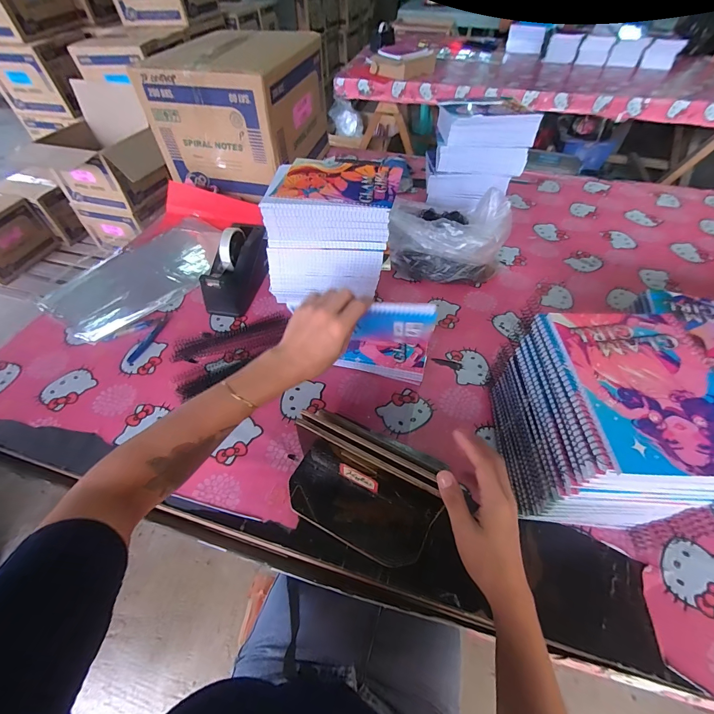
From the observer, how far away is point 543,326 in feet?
1.36

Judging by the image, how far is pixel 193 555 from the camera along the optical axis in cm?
120.9

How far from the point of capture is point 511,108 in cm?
82.9

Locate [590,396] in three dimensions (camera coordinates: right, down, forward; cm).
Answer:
(23.5, 4.0, 34.5)

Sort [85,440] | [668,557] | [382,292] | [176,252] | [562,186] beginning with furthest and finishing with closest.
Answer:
[562,186] → [176,252] → [382,292] → [85,440] → [668,557]

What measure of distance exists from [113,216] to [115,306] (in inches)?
66.90

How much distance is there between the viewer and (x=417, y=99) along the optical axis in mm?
1911

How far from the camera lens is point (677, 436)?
319 millimetres

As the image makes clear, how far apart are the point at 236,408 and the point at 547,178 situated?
1.22 m

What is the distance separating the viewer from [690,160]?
188.8 cm

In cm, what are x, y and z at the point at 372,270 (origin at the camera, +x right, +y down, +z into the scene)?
(2.7, -15.3, 60.6)

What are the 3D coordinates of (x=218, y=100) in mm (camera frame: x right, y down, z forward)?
(-330, -608, 814)

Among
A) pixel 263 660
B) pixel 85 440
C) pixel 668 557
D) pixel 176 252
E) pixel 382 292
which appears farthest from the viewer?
pixel 176 252

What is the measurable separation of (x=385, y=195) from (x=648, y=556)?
24.39 inches

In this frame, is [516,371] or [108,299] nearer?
[516,371]

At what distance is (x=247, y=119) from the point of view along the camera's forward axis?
830mm

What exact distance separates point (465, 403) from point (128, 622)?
4.309 ft

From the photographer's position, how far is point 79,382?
0.61 metres

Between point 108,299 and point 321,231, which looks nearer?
point 321,231

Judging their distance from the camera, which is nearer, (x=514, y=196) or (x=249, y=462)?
(x=249, y=462)

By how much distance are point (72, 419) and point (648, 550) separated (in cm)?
86.4

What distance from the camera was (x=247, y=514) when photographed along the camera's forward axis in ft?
1.54

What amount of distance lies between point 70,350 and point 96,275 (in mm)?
249
